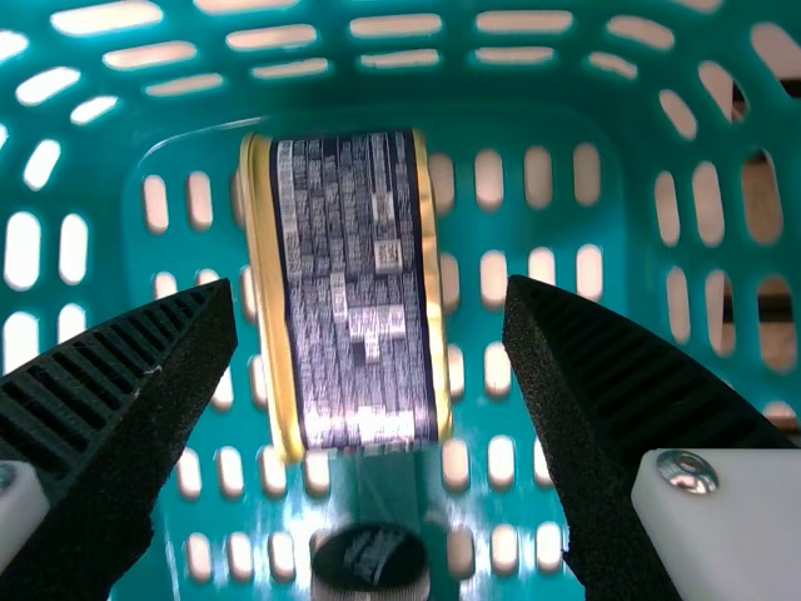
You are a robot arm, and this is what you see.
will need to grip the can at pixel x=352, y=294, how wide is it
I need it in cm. It's about 5.0 cm across.
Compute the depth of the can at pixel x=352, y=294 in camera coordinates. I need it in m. Depth: 0.132 m.
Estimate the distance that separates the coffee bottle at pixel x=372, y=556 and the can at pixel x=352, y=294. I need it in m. It comes to 0.088 m.
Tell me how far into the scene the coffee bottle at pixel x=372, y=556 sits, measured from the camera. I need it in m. The coffee bottle at pixel x=372, y=556 sits about 0.157 m away.
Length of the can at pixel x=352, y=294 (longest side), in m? Approximately 0.088 m.
